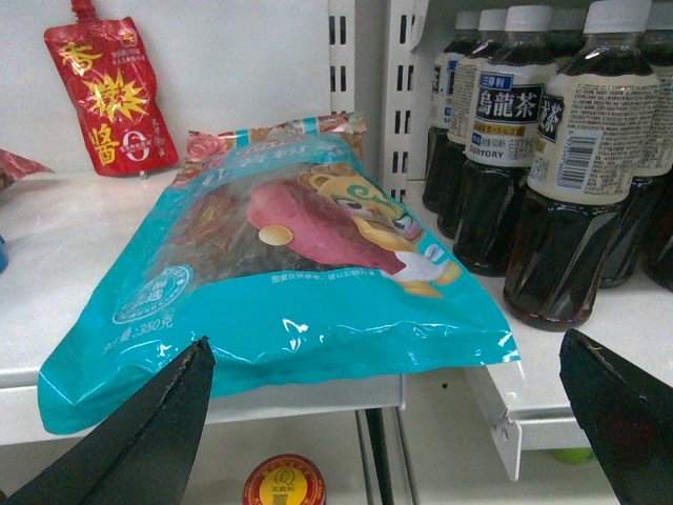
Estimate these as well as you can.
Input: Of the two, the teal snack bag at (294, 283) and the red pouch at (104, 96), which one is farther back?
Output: red pouch
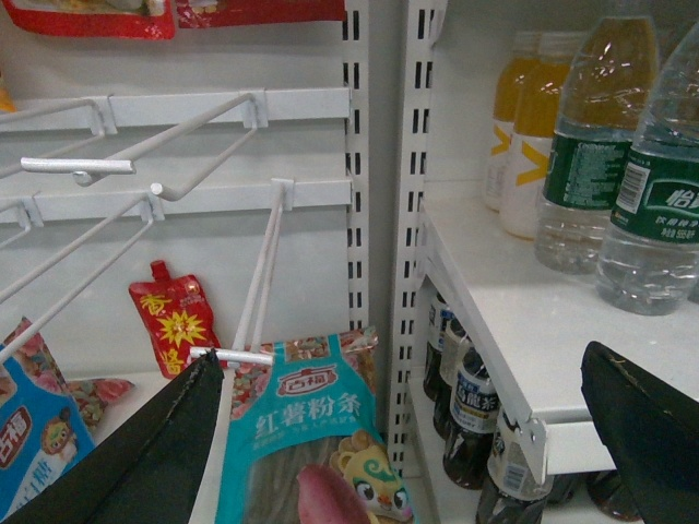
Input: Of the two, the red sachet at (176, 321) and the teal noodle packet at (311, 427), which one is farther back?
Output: red sachet
